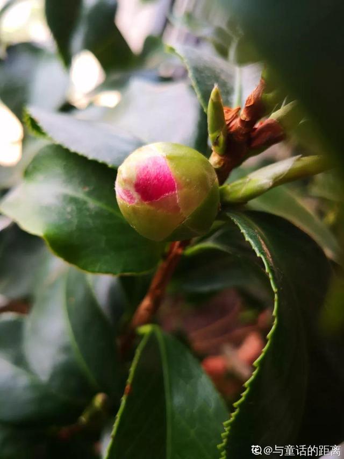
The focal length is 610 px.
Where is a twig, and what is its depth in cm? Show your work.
Location: (155, 291)
Endpoints: (122, 354), (186, 240)
Size in the image = sqrt((186 - 122)^2 + (354 - 240)^2) = 131 px
Actual size ≈ 2.8 cm
Depth = focal length * actual size / size in the image = 610 * 2.8 / 131 = 13.0 cm
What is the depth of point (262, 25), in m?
0.061
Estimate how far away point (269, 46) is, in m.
0.062
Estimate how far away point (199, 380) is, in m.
0.124
